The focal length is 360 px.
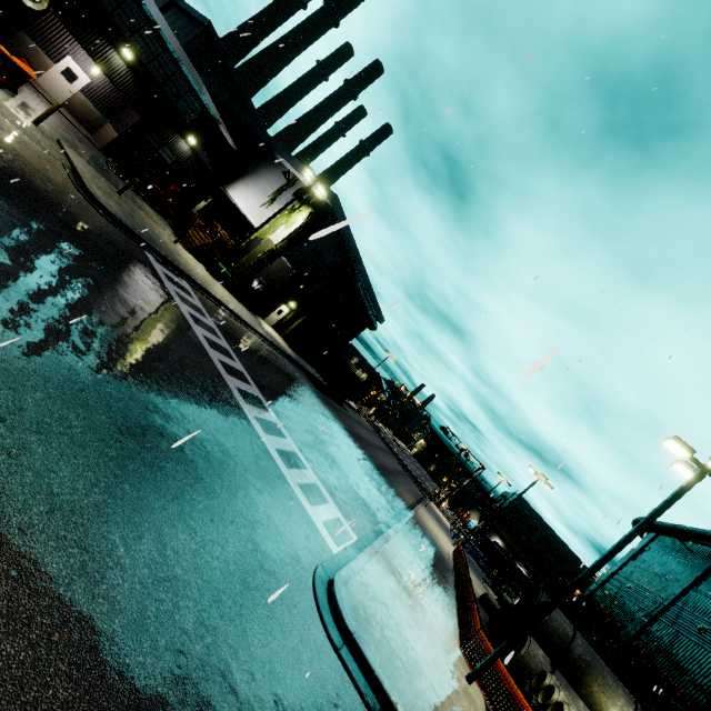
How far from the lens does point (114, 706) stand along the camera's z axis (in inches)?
128

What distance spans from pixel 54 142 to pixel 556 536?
3925 inches

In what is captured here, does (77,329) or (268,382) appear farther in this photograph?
(268,382)

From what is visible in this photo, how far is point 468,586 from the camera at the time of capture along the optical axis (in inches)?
701

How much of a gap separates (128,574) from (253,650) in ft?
7.12

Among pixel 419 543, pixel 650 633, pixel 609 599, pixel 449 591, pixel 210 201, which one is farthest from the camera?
pixel 210 201

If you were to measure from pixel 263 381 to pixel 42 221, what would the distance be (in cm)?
997

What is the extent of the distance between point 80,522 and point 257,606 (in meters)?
3.08

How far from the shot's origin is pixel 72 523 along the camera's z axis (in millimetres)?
4121

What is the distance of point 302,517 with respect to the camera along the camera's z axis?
9742mm

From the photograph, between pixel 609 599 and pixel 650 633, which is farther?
pixel 609 599

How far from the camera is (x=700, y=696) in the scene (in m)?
16.1

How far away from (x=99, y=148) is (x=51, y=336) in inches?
976

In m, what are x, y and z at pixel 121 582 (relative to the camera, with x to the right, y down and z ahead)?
(-2.71, 2.63, 4.12)

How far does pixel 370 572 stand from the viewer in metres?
10.3

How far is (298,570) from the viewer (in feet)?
24.9

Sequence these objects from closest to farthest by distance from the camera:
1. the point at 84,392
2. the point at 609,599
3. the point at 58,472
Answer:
the point at 58,472 < the point at 84,392 < the point at 609,599

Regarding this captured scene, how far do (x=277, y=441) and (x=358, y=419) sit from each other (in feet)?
117

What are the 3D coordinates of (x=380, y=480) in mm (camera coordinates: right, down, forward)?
(1839, 9196, 26156)

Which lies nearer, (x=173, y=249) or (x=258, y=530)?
(x=258, y=530)

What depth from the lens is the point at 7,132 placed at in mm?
11461

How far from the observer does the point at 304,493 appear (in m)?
11.1

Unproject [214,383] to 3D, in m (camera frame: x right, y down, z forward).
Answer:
(-4.47, 0.90, 11.30)
